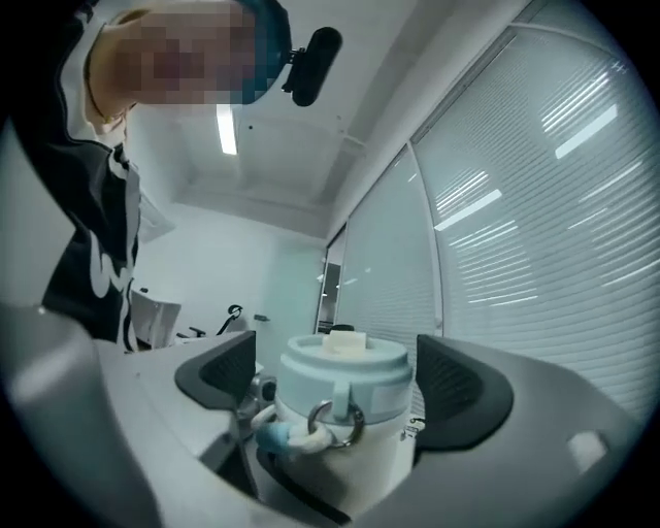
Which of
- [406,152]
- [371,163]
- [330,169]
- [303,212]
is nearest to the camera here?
[406,152]

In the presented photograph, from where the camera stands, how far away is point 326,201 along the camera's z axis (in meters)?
3.008

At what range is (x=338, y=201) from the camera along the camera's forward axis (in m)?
2.556

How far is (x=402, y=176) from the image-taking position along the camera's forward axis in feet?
3.084

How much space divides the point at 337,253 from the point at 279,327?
1.460m

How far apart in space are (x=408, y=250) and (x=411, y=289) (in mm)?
208

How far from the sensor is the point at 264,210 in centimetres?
253.8

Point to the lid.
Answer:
(344, 374)

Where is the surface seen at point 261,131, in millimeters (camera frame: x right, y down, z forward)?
(-1043, -1896, 1766)

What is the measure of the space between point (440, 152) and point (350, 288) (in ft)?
3.829

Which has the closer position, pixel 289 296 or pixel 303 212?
pixel 289 296

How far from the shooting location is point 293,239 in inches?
100.21

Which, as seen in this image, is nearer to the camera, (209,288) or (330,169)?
(209,288)

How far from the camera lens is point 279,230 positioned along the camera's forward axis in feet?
8.264

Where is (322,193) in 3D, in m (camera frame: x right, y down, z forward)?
(-0.210, -1.327, 2.888)

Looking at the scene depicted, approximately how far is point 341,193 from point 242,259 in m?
1.910

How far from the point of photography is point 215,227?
2175 mm

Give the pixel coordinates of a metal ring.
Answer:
[336, 421]

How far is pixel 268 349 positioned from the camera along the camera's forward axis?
1.950 m
